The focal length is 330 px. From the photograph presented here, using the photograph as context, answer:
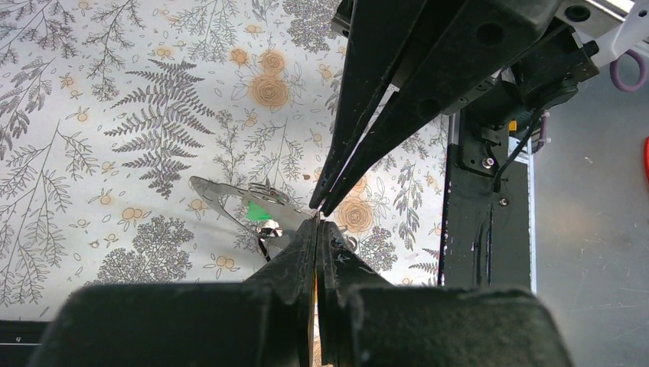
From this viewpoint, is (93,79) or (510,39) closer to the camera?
(510,39)

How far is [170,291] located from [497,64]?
0.099m

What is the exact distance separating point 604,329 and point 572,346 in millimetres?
59

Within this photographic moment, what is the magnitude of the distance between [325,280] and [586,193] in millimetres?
537

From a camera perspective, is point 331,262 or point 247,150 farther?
point 247,150

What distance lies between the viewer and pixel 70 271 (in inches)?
10.94

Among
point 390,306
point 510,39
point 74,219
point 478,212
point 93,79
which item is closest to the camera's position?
point 390,306

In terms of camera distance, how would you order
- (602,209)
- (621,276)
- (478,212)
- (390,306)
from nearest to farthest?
(390,306) → (478,212) → (621,276) → (602,209)

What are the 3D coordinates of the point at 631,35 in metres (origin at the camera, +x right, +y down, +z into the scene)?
(0.271, -0.134, 0.290)

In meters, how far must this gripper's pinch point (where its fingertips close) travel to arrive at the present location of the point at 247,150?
0.227

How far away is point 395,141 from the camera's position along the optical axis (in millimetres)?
129

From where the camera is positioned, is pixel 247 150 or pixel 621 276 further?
pixel 621 276

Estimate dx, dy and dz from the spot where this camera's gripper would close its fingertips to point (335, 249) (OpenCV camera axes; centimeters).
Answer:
(0.5, 0.1, -4.7)

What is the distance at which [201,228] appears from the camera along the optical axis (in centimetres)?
31.7

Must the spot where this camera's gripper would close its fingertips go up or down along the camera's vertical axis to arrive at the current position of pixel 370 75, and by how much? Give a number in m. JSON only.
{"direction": "up", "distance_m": 0.058}

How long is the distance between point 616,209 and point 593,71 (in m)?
0.262

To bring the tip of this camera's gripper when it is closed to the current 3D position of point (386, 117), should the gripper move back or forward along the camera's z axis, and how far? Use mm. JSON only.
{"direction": "back", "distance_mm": 25}

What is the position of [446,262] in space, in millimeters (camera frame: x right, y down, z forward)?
(138, 86, 375)

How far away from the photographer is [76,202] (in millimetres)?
294

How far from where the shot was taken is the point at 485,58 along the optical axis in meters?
0.093

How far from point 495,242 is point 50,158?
1.572ft

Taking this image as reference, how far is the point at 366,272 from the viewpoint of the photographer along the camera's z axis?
0.282 ft

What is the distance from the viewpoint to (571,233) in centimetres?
43.5

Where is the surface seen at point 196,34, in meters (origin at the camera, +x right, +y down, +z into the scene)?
(-0.150, -0.176, 0.378)

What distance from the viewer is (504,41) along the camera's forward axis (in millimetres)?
87

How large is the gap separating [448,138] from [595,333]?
0.298 meters

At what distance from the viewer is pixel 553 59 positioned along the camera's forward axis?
1.060 feet
